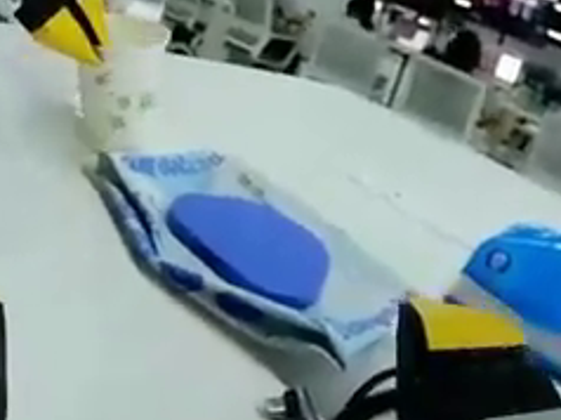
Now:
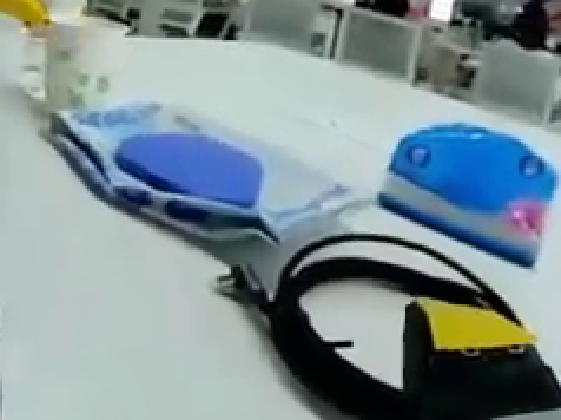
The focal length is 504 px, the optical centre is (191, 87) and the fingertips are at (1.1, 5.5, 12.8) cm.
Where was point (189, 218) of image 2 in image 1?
[243, 315]
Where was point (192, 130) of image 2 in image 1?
[254, 196]
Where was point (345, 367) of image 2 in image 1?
out of view
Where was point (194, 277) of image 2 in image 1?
[239, 392]
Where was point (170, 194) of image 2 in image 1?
[225, 283]
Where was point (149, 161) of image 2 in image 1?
[204, 231]
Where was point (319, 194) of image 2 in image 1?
[388, 303]
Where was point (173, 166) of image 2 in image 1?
[230, 242]
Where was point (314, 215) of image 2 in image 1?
[383, 334]
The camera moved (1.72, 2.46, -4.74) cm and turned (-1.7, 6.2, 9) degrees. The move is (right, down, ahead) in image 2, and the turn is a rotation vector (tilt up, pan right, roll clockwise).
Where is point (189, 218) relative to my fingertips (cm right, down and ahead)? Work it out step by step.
In image 1: (243, 315)
Lens distortion: too large to triangulate
Depth by eye ≈ 26.4 cm
Right of the camera = (x - centre x) · depth / focal length = (189 - 191) · 26.4 / 504 = -0.1 cm
Down from the camera = (y - centre y) · depth / focal length = (218 - 87) · 26.4 / 504 = 6.9 cm
Offset = (right, down, depth) - fingertips = (-0.1, 6.9, 26.4) - (1.1, 5.5, 12.8) = (-1.2, 1.4, 13.6) cm
Would closing now pinch that exact spot? no
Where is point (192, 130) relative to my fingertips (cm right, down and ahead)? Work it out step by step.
In image 1: (254, 196)
Lens distortion: small
Corrected for the turn = (254, 196) rotated by (1.7, -6.2, -9) degrees = (214, 173)
Disparity in y = 173 - 130 = 43 px
Pixels from centre = 173 - 87 = 86 px
Depth = (focal length · move down - pixels from centre · move ahead) / disparity = (504 · 2.46 - 86 · (-4.74)) / 43 = (1239.84 - (-407.64)) / 43 = 1647.48 / 43 = 38.3 cm
Right of the camera = (x - centre x) · depth / focal length = (192 - 191) · 38.3 / 504 = 0.1 cm
Down from the camera = (y - centre y) · depth / focal length = (130 - 87) · 38.3 / 504 = 3.3 cm
Offset = (right, down, depth) - fingertips = (0.1, 3.3, 38.3) - (1.1, 5.5, 12.8) = (-1.0, -2.2, 25.5) cm
Would closing now pinch that exact spot? no
